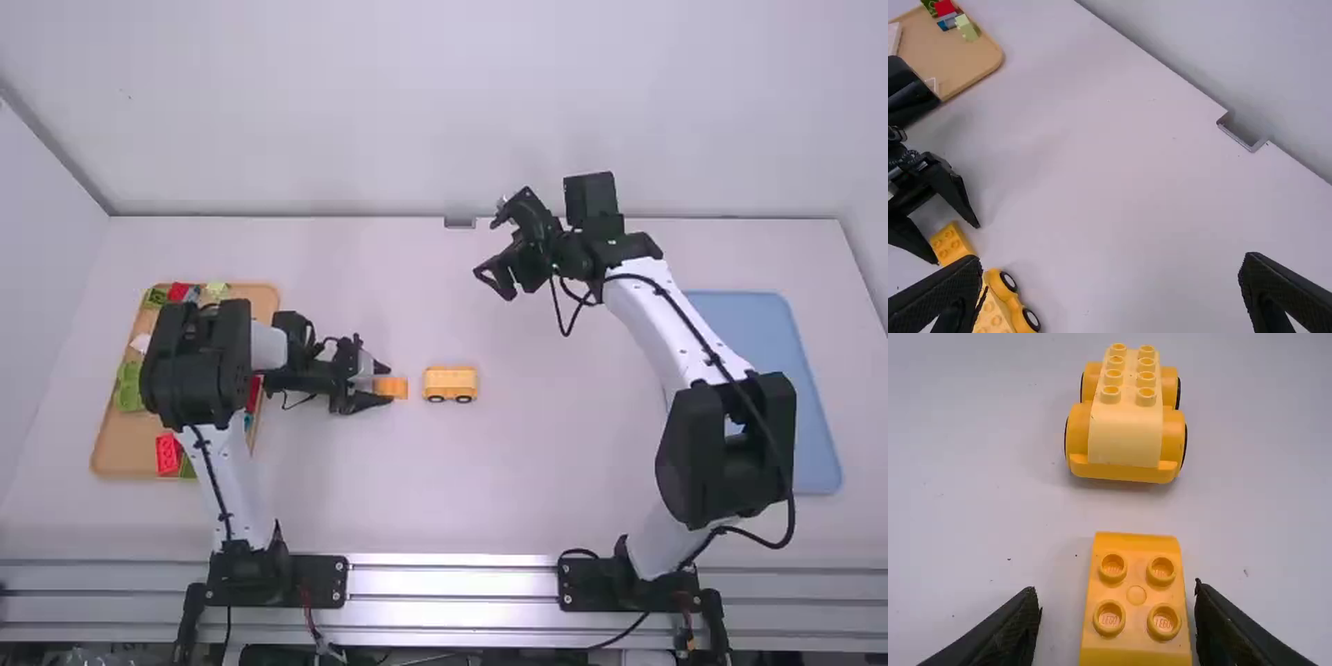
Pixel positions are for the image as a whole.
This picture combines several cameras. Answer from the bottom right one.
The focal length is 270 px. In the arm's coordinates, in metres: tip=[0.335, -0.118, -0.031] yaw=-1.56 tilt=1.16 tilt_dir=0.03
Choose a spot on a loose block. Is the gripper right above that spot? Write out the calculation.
Loose block: pixel (1136, 632)
Spot straight below the gripper: (1117, 600)
Error right in the picture ≈ 0.006 m
Error up in the picture ≈ -0.013 m
Picture right, in the arm's axes = (cos(yaw), sin(yaw)) = (cos(-1.56), sin(-1.56)) = (0.011, -1.000)
Picture up, in the arm's axes = (-sin(yaw), cos(yaw)) = (1.000, 0.011)
Move = error right * picture right + error up * picture up = 0.006 * (0.011, -1.000) + (-0.013) * (1.000, 0.011) = (-0.013, -0.006) m
Goal = tip + move = (0.335, -0.118) + (-0.013, -0.006) = (0.322, -0.124) m
Length of the move = sqrt((-0.013)^2 + (-0.006)^2) = 0.014 m
Lined up (within 0.02 m)? 0.014 < 0.02, so yes
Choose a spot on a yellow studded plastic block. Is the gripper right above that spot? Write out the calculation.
Yellow studded plastic block: pixel (1136, 595)
Spot straight below the gripper: (1117, 600)
Error right in the picture ≈ 0.007 m
Error up in the picture ≈ -0.003 m
Picture right, in the arm's axes = (cos(yaw), sin(yaw)) = (cos(-1.56), sin(-1.56)) = (0.011, -1.000)
Picture up, in the arm's axes = (-sin(yaw), cos(yaw)) = (1.000, 0.011)
Move = error right * picture right + error up * picture up = 0.007 * (0.011, -1.000) + (-0.003) * (1.000, 0.011) = (-0.003, -0.007) m
Goal = tip + move = (0.335, -0.118) + (-0.003, -0.007) = (0.332, -0.125) m
Length of the move = sqrt((-0.003)^2 + (-0.007)^2) = 0.008 m
Lined up (within 0.02 m)? 0.008 < 0.02, so yes
